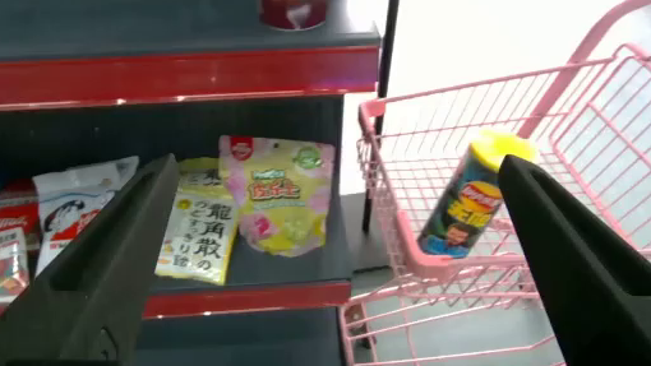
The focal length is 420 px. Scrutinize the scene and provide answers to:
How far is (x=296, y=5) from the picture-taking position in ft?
1.170

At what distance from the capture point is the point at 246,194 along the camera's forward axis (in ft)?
2.087

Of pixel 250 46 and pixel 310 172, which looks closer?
pixel 250 46

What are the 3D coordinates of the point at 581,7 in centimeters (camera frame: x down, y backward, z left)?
(-116.7, -284.4, -168.8)

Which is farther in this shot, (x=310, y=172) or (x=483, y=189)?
(x=310, y=172)

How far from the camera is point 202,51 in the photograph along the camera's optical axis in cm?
35.1

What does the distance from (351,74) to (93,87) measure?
225 millimetres

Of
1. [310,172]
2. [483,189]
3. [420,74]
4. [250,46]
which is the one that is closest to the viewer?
[250,46]

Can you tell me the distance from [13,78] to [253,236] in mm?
413

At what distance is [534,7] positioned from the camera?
2.826 m

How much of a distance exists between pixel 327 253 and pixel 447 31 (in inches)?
90.33

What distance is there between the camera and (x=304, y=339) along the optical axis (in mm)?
1004

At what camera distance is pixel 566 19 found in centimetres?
274.4

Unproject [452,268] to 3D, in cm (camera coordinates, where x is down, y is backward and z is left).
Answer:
(9.2, -45.3, -13.4)

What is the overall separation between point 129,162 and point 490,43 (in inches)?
92.31

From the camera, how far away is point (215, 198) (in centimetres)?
74.8

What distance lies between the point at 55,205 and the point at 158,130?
22.1 cm

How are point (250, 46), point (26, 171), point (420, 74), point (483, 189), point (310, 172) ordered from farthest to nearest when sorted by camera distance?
point (420, 74), point (26, 171), point (310, 172), point (483, 189), point (250, 46)

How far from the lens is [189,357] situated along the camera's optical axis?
0.968 m

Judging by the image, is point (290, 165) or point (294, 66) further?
point (290, 165)

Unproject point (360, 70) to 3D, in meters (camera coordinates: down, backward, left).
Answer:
(-0.100, -0.373, -0.030)

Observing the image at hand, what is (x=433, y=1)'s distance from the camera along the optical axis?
2807 millimetres

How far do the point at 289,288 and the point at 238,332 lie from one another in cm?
41.8
